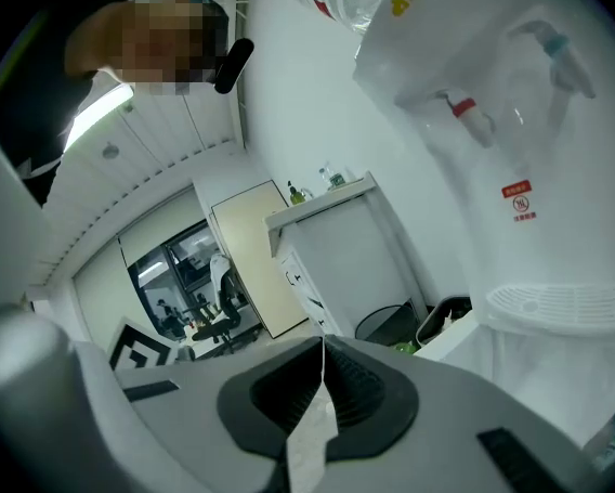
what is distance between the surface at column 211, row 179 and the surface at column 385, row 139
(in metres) 2.56
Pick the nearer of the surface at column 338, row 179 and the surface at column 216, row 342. surface at column 338, row 179
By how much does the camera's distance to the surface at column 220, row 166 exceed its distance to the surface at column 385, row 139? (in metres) 1.83
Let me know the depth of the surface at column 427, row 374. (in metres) 0.05
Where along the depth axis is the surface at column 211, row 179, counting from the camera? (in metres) 2.27
